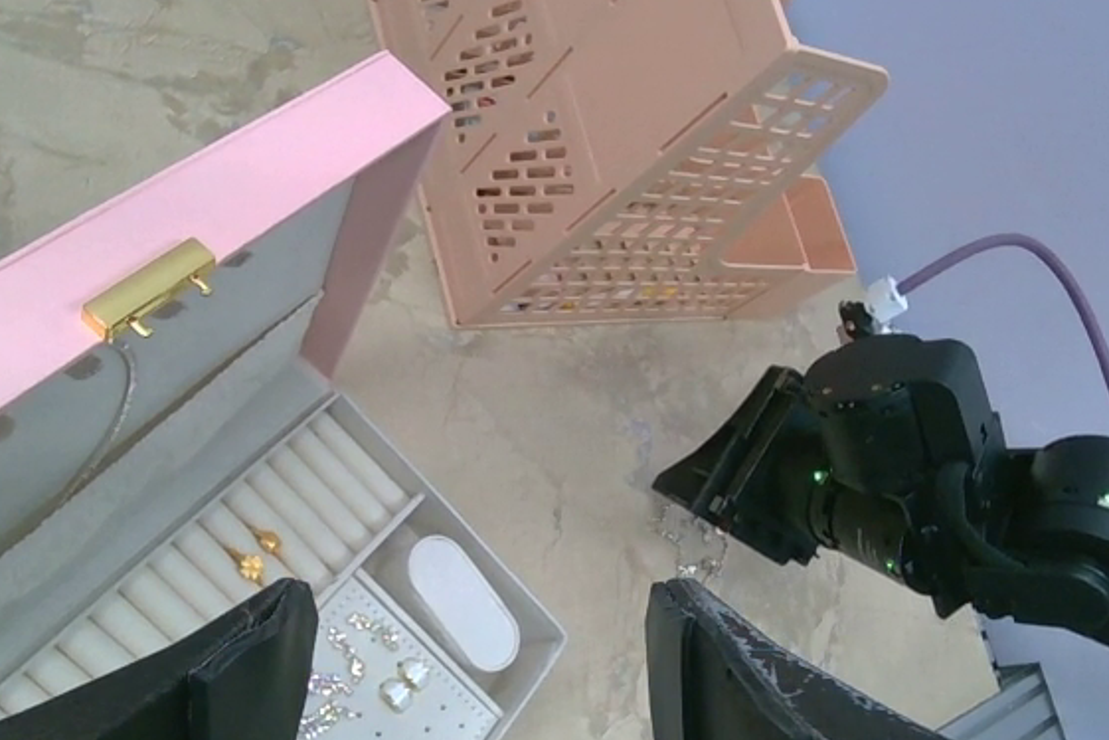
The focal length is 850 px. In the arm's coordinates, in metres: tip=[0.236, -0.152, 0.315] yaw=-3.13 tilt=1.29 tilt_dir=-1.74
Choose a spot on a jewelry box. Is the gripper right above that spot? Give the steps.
Jewelry box: at (32, 479)
Where the gripper would land: (156, 728)
Error right in the image ≈ -0.071 m
Error up in the image ≈ 0.055 m
Image right, in the arm's axes = (cos(yaw), sin(yaw)) = (cos(-3.13), sin(-3.13)) = (-1.000, -0.012)
Image up, in the arm's axes = (-sin(yaw), cos(yaw)) = (0.012, -1.000)
Move = error right · image right + error up · image up = -0.071 · (-1.000, -0.012) + 0.055 · (0.012, -1.000) = (0.072, -0.054) m
Target = tip + move = (0.236, -0.152) + (0.072, -0.054) = (0.308, -0.206) m
Length of the move = √(0.072² + (-0.054)²) = 0.090 m
Lined up (within 0.02 m)? 0.090 ≥ 0.02, so no
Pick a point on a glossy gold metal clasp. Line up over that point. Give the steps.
Glossy gold metal clasp: at (119, 311)
Where the gripper would land: (156, 728)
Error right in the image ≈ -0.063 m
Error up in the image ≈ 0.064 m
Image right, in the arm's axes = (cos(yaw), sin(yaw)) = (cos(-3.13), sin(-3.13)) = (-1.000, -0.012)
Image up, in the arm's axes = (-sin(yaw), cos(yaw)) = (0.012, -1.000)
Move = error right · image right + error up · image up = -0.063 · (-1.000, -0.012) + 0.064 · (0.012, -1.000) = (0.064, -0.063) m
Target = tip + move = (0.236, -0.152) + (0.064, -0.063) = (0.300, -0.215) m
Length of the move = √(0.064² + (-0.063)²) = 0.090 m
Already lined up (within 0.02 m)? 0.090 ≥ 0.02, so no
